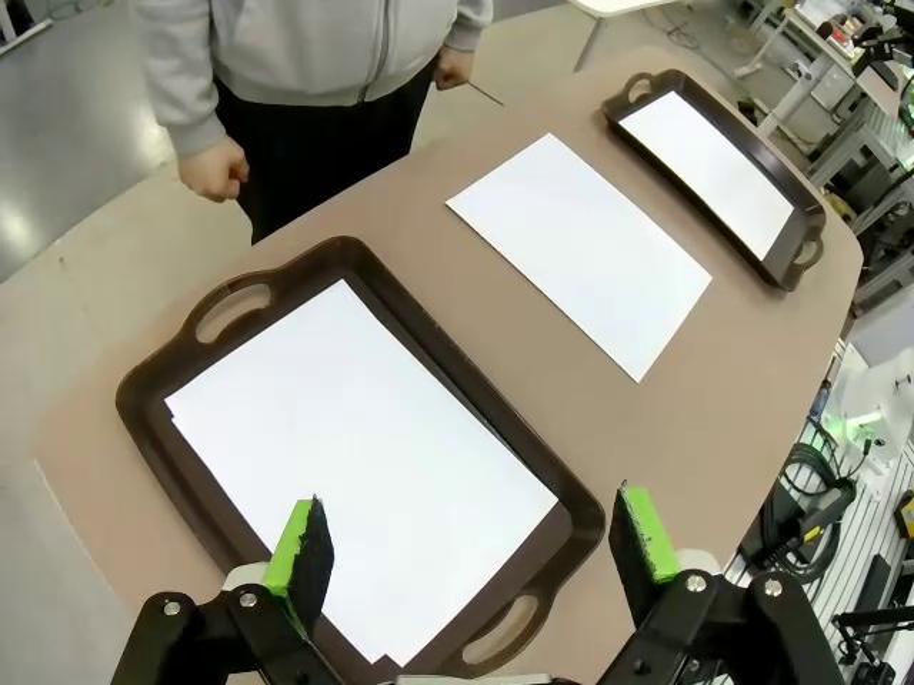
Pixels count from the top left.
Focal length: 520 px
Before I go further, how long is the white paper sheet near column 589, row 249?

29.5 cm

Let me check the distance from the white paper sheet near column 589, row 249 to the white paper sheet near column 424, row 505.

35.2 cm

